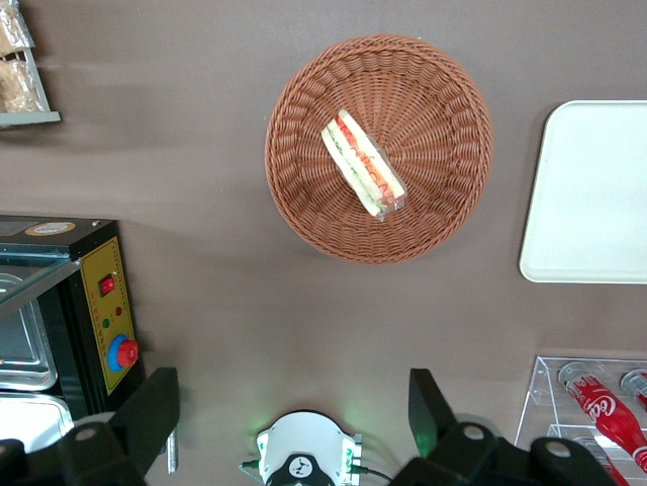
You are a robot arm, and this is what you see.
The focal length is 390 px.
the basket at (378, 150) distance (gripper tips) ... 36.4cm
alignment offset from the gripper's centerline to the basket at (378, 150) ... 7.7cm to the right, then 11.7cm up
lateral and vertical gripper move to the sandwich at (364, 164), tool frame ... 6.0cm to the right, then 10.0cm up
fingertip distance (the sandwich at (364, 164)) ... 35.0cm
